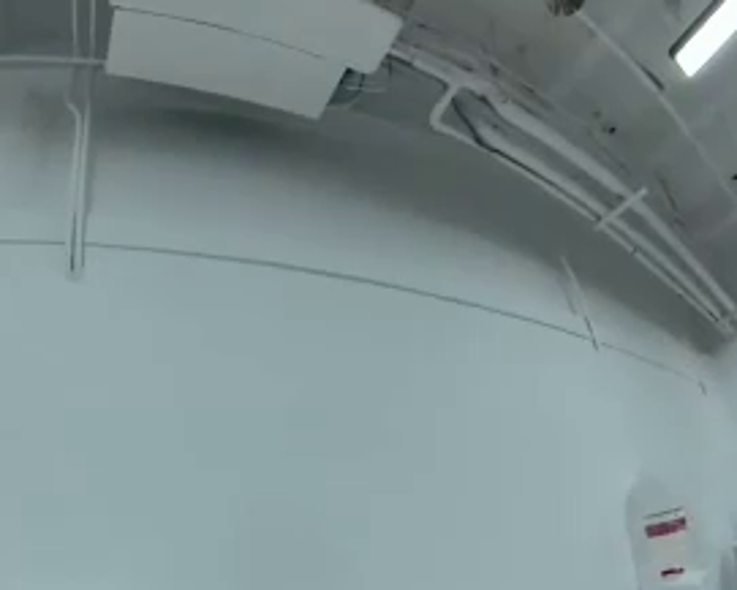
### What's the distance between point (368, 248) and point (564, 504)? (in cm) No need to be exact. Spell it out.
One hundred twenty-five centimetres.

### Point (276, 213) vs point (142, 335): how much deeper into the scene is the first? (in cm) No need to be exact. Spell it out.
Fifty-nine centimetres.

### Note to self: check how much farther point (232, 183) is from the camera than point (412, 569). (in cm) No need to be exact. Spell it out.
Fifty-five centimetres.

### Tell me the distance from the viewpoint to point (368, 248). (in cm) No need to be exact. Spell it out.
One hundred seventy-one centimetres.

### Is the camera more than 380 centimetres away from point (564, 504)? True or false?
False.

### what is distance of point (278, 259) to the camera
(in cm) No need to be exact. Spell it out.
One hundred forty centimetres.

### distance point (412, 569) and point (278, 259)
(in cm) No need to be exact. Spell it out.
One hundred four centimetres.

